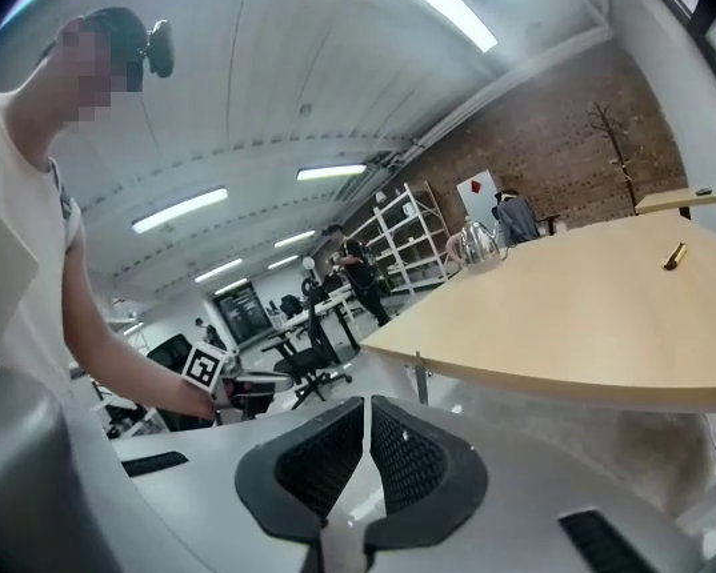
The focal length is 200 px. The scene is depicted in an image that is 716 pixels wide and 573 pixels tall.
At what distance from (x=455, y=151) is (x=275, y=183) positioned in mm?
2515

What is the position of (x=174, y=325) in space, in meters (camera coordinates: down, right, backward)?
(0.725, -3.753, -3.265)

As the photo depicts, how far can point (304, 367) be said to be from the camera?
1365 mm

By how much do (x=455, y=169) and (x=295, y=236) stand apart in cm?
330.1

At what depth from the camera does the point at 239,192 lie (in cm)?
230.8

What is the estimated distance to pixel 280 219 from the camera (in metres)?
3.601

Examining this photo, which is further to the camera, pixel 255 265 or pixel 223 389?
pixel 255 265

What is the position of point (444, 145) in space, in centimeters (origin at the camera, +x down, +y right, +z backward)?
(-205.5, 122.8, -250.9)

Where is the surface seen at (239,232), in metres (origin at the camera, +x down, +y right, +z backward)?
(-0.949, -2.024, -3.174)

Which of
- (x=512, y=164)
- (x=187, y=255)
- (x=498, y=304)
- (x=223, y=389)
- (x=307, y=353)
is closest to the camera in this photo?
(x=223, y=389)

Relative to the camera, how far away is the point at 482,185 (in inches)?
79.80

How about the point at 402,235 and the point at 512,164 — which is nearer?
the point at 512,164

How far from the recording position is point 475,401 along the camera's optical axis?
849mm

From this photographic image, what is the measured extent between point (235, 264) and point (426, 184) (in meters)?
3.961

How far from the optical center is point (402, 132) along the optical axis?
2490 millimetres

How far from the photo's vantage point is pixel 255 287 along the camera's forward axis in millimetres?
4122

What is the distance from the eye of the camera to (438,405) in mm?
951

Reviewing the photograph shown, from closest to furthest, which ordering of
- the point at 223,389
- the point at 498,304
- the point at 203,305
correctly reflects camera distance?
the point at 223,389, the point at 498,304, the point at 203,305

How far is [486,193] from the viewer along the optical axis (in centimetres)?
202.5

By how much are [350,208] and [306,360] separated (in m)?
3.705

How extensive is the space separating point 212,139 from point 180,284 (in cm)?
330.3

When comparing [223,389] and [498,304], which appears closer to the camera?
[223,389]

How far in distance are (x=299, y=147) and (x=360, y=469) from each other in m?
2.776
